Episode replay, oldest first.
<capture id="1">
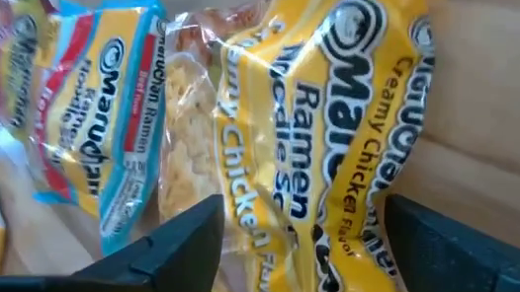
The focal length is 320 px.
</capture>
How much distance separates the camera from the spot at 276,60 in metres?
0.100 m.
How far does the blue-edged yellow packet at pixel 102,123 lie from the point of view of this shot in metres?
0.178 m.
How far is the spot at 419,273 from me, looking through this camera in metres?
0.080 m.
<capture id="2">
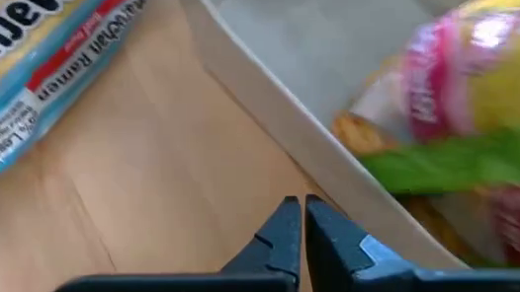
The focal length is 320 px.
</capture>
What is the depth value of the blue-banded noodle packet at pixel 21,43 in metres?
0.126 m.
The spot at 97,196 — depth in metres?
0.142 m.
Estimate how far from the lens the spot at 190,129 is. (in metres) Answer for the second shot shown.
0.155 m.
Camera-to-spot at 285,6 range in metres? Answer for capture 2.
0.177 m.
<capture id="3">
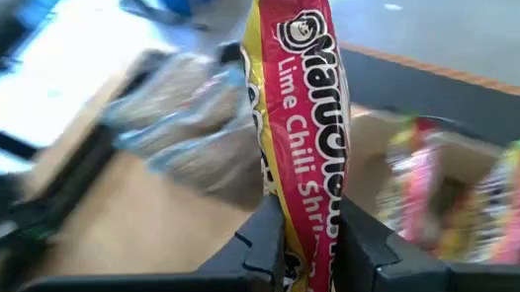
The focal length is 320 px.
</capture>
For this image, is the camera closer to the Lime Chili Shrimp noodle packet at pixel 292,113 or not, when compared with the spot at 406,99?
Yep.
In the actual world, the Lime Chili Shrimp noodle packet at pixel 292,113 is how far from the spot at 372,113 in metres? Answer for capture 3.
0.198 m.
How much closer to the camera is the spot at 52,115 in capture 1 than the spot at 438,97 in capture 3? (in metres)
0.140 m.
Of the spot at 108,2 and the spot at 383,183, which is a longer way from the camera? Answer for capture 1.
The spot at 108,2.
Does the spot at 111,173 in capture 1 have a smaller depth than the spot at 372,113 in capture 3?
Yep.
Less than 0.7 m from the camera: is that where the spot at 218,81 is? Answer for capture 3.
Yep.
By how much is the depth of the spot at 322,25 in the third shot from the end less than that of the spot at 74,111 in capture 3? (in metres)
0.533 m.
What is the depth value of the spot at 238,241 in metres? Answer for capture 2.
0.143 m.
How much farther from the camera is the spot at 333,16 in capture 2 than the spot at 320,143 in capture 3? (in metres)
0.091 m.
